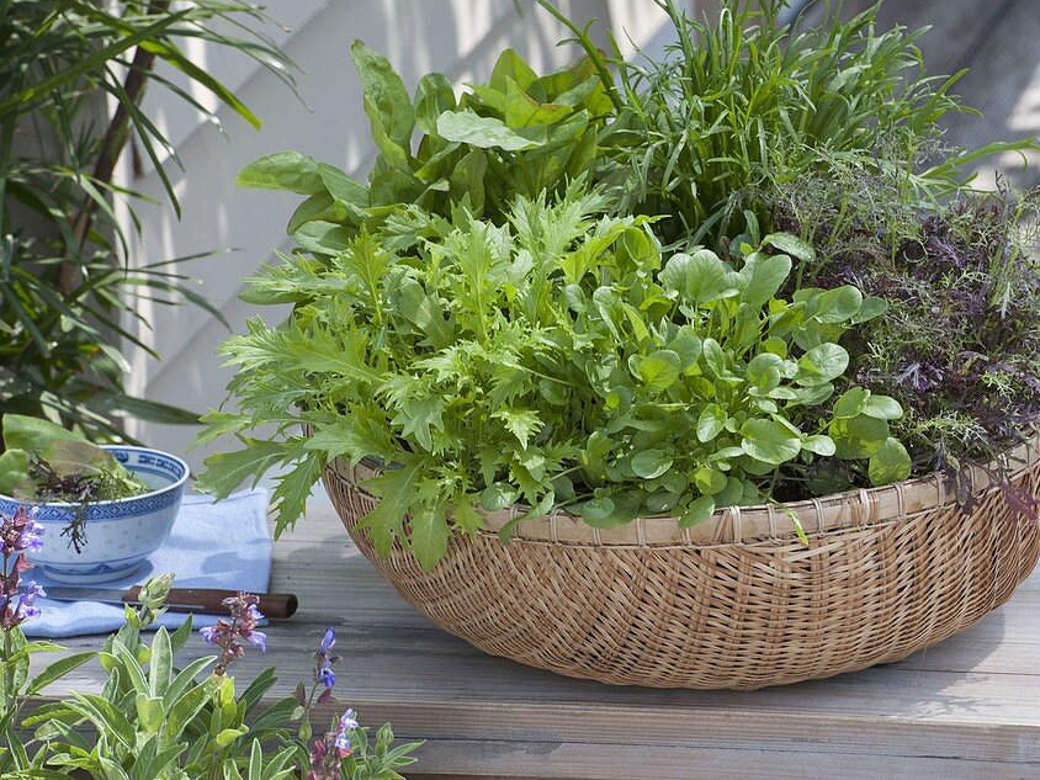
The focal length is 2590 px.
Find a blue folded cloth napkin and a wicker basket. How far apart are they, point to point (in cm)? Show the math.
Blue folded cloth napkin: at (184, 553), depth ≈ 193.5 cm
Wicker basket: at (732, 582), depth ≈ 158.1 cm
Gap across the image ≈ 40.4 cm
Depth gap = 193.5 - 158.1 = 35.4 cm
Straight-line distance = √(gap across the image² + depth gap²) = √(40.4² + 35.4²) = 53.7 cm
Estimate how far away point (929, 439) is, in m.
1.615
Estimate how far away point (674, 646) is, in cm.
161.5
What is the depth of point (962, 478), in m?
1.609
